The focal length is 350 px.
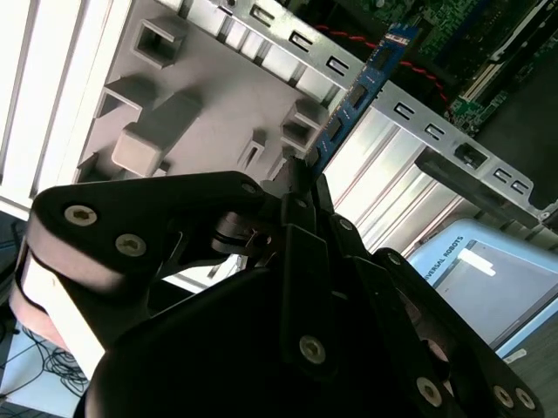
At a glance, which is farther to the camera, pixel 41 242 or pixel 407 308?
pixel 407 308

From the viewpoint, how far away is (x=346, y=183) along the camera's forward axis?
396 mm

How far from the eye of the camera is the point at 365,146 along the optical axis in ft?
1.227

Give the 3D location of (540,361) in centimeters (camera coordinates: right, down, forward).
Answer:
(150.1, 88.9, 194.9)

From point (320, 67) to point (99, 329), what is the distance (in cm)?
15.4

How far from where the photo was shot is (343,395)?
0.067 meters

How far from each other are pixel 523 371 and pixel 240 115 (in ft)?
8.042

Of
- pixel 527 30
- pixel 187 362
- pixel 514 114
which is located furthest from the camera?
pixel 514 114

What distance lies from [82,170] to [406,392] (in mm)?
373

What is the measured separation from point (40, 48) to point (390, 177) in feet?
1.248

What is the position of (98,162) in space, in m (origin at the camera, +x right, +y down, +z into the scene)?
(-0.201, -0.049, 0.383)

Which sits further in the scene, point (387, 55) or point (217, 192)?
point (387, 55)

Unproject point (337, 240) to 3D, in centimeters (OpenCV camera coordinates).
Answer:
(2.1, 1.2, 12.0)

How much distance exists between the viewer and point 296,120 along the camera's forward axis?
0.342 meters

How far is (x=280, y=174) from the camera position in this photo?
160 millimetres

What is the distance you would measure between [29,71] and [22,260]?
352 millimetres

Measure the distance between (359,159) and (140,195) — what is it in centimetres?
32.2

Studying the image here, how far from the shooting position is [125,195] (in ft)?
0.286

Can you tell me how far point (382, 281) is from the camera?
0.321ft

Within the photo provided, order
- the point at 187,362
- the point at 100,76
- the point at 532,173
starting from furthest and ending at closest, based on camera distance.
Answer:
the point at 100,76 → the point at 532,173 → the point at 187,362

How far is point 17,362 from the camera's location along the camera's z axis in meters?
1.647

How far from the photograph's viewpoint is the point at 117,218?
0.080 meters

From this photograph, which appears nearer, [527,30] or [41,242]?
[41,242]
